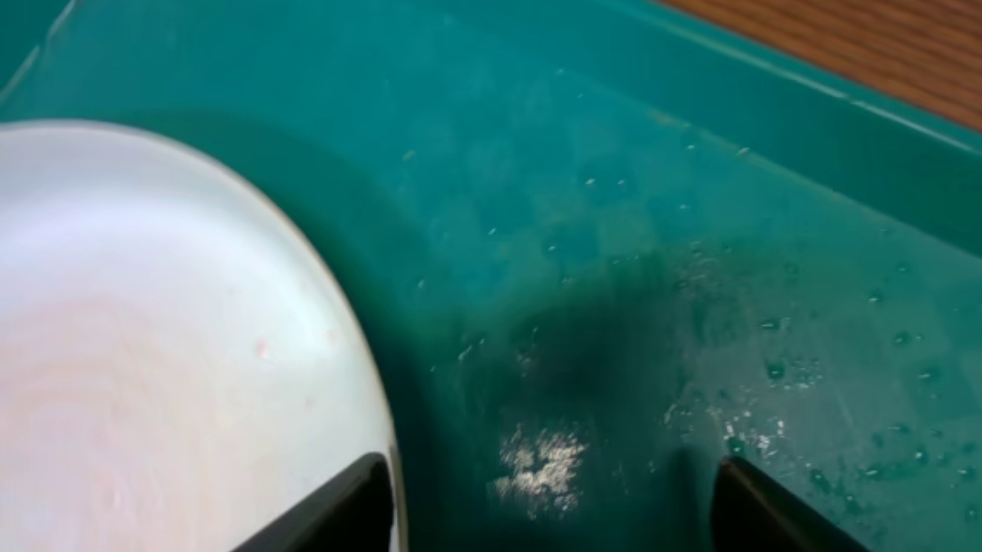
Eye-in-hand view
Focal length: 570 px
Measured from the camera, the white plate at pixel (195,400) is 13.1 centimeters away.
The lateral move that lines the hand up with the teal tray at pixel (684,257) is 3.0 centimeters to the right.
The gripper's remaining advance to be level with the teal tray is 4.4 centimeters.
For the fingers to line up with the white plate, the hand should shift 8.3 centimeters to the left.
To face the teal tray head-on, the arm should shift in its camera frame up.
